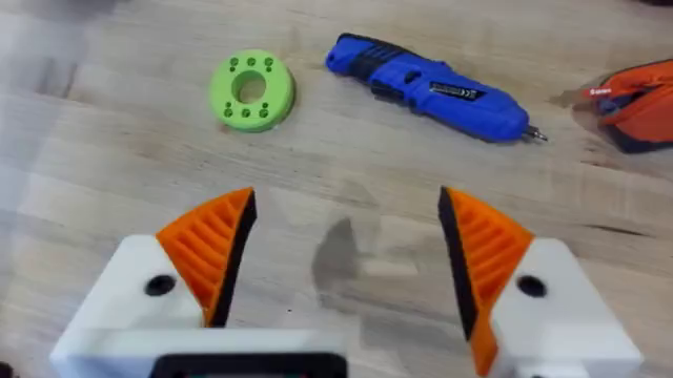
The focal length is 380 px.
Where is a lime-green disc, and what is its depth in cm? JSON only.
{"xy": [256, 116], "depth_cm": 39.7}
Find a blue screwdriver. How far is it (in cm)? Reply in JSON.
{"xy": [412, 80], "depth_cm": 36.7}
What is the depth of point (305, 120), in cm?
41.3
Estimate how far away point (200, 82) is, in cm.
43.3
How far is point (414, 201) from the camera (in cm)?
38.6
